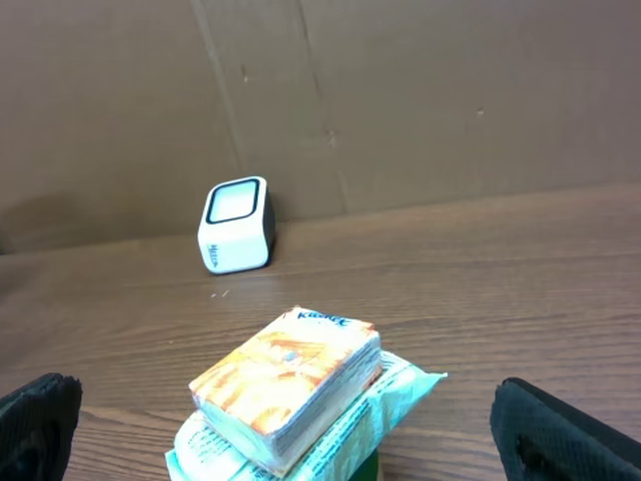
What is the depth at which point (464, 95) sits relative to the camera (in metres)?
0.54

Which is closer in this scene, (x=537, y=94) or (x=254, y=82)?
(x=537, y=94)

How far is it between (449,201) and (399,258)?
0.15 metres

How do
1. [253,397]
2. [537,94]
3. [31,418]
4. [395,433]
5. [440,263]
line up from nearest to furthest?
[31,418]
[253,397]
[395,433]
[440,263]
[537,94]

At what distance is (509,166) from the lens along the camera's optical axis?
1.872ft

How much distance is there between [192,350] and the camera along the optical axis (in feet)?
1.42

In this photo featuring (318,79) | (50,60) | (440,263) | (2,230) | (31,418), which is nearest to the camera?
(31,418)

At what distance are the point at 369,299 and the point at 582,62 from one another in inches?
14.03

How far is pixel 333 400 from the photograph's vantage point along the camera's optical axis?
18.2 cm

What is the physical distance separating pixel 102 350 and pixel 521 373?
418mm

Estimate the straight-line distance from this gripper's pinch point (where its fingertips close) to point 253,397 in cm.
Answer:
8.7

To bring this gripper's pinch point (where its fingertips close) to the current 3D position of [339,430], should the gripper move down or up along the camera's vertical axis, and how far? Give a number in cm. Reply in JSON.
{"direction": "down", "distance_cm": 4.5}

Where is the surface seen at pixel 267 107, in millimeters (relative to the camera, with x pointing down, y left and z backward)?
(-187, 75, -606)

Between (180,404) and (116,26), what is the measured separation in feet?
1.76

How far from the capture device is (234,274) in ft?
1.84

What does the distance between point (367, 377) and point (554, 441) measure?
0.424 ft

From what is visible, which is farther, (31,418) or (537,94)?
(537,94)

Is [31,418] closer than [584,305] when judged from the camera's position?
Yes

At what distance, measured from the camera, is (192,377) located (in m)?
0.40

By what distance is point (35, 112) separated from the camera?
706mm

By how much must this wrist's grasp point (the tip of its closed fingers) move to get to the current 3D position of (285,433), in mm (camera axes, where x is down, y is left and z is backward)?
(38, 6, -68)

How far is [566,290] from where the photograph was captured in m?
0.40

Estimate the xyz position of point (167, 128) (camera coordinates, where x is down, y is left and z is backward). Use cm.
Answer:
(-17.5, 24.0, -66.1)

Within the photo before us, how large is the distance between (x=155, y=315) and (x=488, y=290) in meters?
0.37

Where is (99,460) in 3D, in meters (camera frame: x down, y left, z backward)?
(0.175, 0.175, -0.329)

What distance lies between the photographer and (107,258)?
0.73 metres

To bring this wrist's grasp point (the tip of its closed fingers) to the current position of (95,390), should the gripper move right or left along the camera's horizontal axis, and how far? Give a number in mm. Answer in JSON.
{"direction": "left", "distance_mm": 214}
